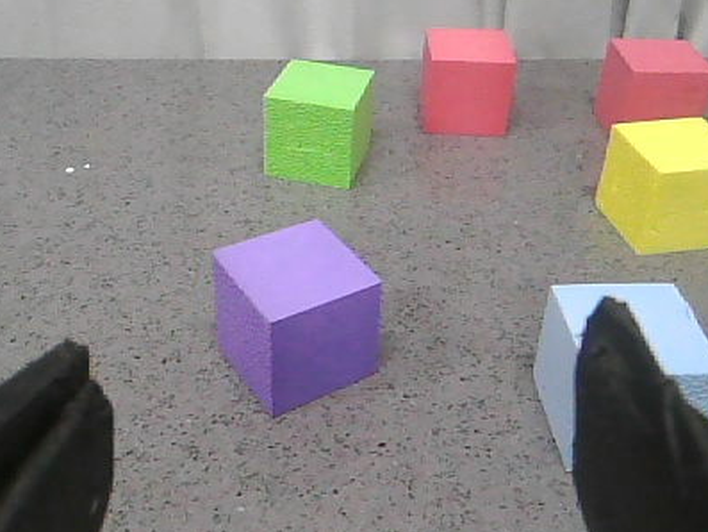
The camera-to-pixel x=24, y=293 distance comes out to 482 mm.
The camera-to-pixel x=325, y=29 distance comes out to 733 mm.
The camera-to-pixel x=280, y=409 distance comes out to 414 mm.
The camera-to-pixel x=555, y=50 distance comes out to 757 mm.
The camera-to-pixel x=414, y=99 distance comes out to 689 mm.
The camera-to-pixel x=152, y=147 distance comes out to 614 mm.
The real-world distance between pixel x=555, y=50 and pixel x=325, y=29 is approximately 203 mm.
